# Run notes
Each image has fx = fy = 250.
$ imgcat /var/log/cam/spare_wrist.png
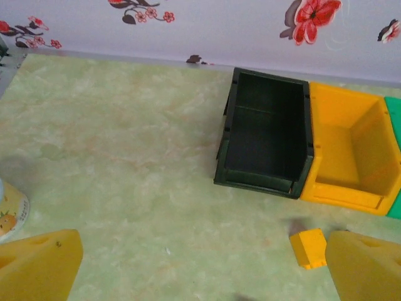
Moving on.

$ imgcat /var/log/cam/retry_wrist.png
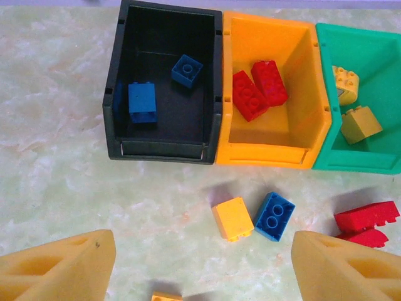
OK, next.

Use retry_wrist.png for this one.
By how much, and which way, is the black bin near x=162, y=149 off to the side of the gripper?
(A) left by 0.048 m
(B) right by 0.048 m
(A) left by 0.048 m
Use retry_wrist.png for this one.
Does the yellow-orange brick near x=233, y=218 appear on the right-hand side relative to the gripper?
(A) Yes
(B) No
(A) Yes
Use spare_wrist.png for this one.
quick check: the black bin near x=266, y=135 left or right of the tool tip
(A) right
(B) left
(A) right
